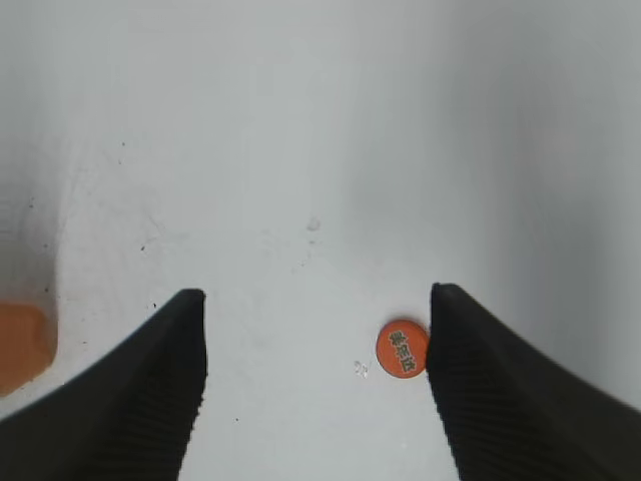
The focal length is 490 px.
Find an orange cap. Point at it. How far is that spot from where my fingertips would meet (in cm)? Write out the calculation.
Where the fingertips would meet: pixel (317, 325), depth ≈ 12.1 cm
Orange cap: pixel (404, 340), depth ≈ 25.9 cm
Ahead = object depth − fingertip depth = 25.9 − 12.1 = 13.8 cm
Right of the fingertips ≈ 4.4 cm
Down from the fingertips ≈ 3.7 cm
Distance = √(ahead² + right² + down²) = √(13.8² + 4.4² + 3.7²) = 14.9 cm
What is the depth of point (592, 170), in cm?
25.1
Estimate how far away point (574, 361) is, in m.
0.254
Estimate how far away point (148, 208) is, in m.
0.304
